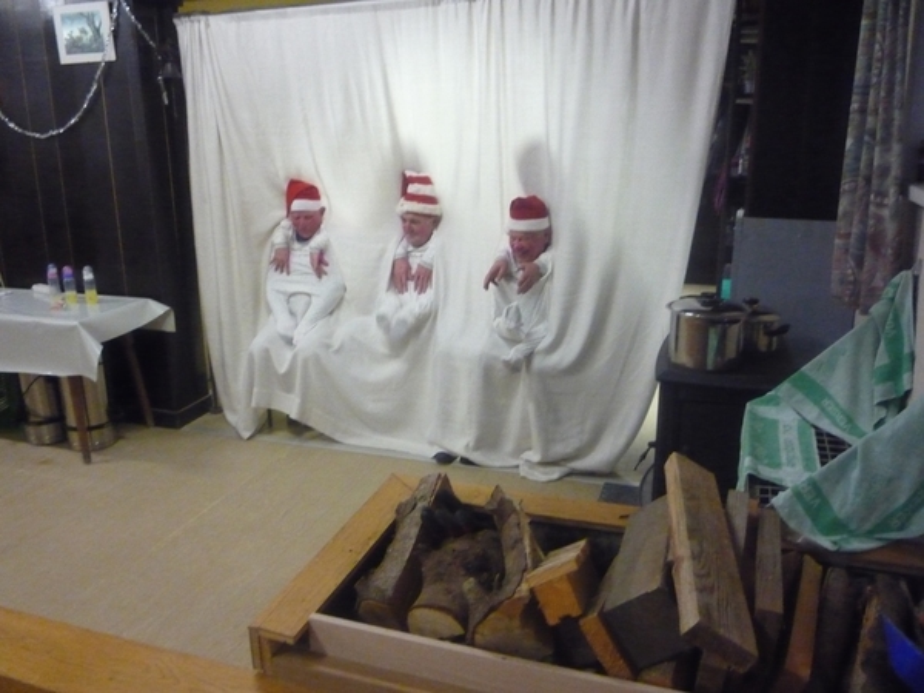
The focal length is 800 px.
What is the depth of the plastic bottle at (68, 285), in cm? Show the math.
Opposite edges: (67, 265), (71, 305)
Actual span ~ 21.8 cm
Span in pixels = sqrt((71 - 67)**2 + (305 - 265)**2) = 40 px
Distance from the camera = focal length * actual span / span in pixels = 800 * 21.8 / 40 = 436.0 cm
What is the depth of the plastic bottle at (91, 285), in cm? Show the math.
Opposite edges: (85, 265), (93, 304)
Actual span ~ 21.1 cm
Span in pixels = sqrt((93 - 85)**2 + (304 - 265)**2) = 40 px
Distance from the camera = focal length * actual span / span in pixels = 800 * 21.1 / 40 = 422.0 cm
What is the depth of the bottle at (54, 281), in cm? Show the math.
Opposite edges: (50, 263), (56, 296)
Actual span ~ 18.6 cm
Span in pixels = sqrt((56 - 50)**2 + (296 - 263)**2) = 34 px
Distance from the camera = focal length * actual span / span in pixels = 800 * 18.6 / 34 = 437.6 cm
